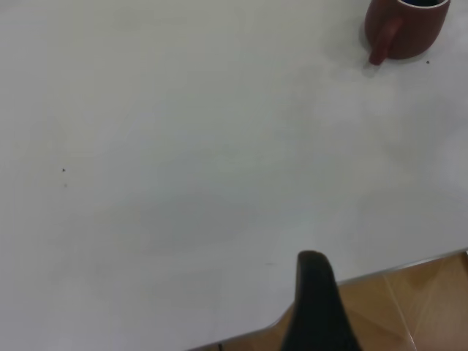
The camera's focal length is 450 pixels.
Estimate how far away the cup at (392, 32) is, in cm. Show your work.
Physical span ~ 9.1 cm
Endpoints: (364, 32), (439, 32)
Apparent span = 439 - 364 = 75 px
Distance = focal length * physical span / apparent span = 450 * 9.1 / 75 = 54.6 cm
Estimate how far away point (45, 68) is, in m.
0.606
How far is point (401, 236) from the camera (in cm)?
49.5
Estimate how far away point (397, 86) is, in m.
0.583
